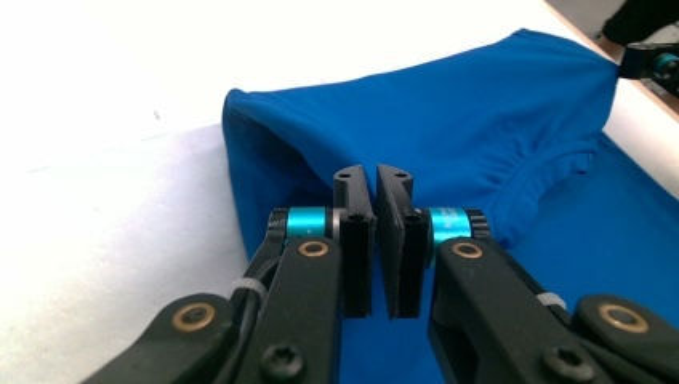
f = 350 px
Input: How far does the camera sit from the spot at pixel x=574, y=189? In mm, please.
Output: 254
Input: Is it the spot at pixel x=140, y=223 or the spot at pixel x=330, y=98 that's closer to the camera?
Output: spot at pixel x=140, y=223
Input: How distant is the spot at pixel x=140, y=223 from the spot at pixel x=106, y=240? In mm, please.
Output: 13
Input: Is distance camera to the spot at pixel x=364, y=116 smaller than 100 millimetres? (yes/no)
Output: no
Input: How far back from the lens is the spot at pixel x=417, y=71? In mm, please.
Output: 255
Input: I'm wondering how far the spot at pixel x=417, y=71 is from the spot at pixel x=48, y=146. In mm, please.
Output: 221
